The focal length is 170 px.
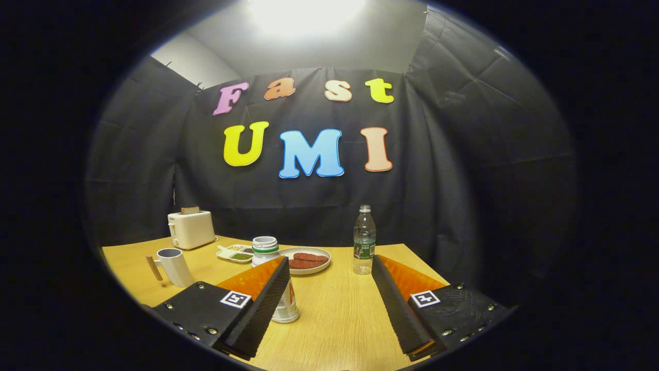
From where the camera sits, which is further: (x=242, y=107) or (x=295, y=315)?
(x=242, y=107)

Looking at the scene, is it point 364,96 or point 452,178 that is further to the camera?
point 364,96

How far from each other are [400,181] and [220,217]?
3.892 feet

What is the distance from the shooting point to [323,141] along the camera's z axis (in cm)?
94.4

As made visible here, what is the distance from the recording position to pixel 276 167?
3.072ft

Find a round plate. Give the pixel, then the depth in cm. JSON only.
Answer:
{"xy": [309, 260], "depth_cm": 52.2}

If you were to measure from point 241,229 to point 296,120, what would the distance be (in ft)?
2.80

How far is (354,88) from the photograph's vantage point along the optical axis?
0.98m

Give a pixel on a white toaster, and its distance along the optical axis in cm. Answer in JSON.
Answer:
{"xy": [191, 229], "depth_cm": 56.5}

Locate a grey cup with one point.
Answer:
[175, 266]

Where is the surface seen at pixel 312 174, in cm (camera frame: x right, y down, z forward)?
(-11.4, -10.9, 93.5)

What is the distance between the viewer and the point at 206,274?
13.58 inches

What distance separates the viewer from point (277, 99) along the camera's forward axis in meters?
0.97

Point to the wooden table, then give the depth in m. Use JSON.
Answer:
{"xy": [335, 314], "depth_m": 0.252}

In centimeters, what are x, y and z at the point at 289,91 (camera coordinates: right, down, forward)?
(-30.8, -81.4, 96.7)

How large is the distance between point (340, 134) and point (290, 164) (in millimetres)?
354

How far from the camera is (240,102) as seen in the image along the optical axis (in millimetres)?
985

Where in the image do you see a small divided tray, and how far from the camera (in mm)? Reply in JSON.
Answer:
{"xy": [235, 253], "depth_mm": 541}

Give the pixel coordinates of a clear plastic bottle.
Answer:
(364, 240)

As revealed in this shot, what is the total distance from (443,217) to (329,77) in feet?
4.28

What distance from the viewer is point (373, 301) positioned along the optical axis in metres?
0.29

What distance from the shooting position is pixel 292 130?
951 mm

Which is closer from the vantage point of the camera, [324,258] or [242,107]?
[324,258]
